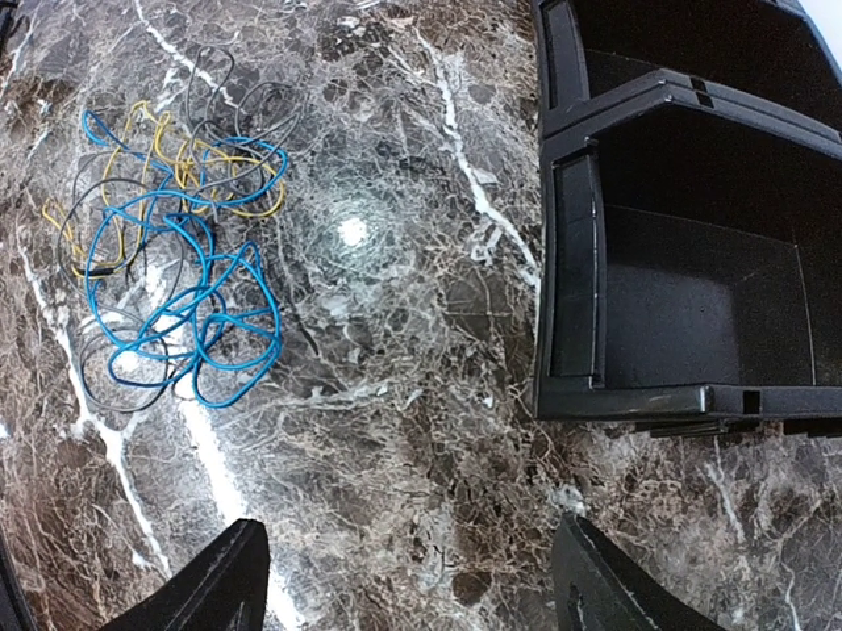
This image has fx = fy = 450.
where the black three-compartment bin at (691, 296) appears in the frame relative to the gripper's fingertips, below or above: above
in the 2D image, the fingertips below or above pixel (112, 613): above
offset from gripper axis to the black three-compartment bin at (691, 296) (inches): right: 5.4; up: 0.6
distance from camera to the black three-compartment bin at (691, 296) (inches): 7.5
